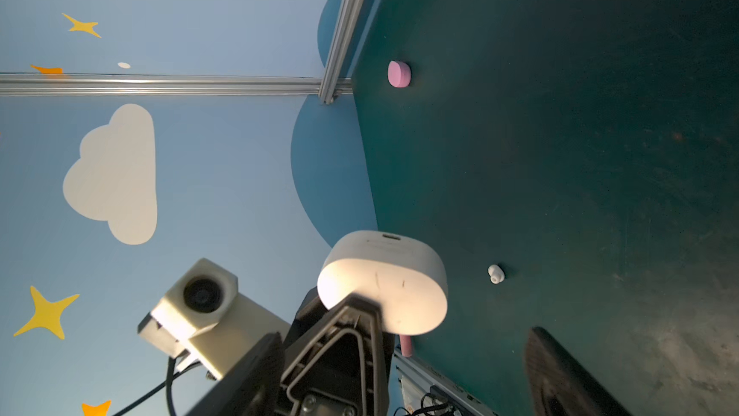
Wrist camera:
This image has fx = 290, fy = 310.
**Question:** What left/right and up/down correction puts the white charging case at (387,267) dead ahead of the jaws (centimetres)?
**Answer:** 0.2 left, 0.4 up

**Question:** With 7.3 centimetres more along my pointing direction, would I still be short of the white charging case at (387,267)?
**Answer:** No

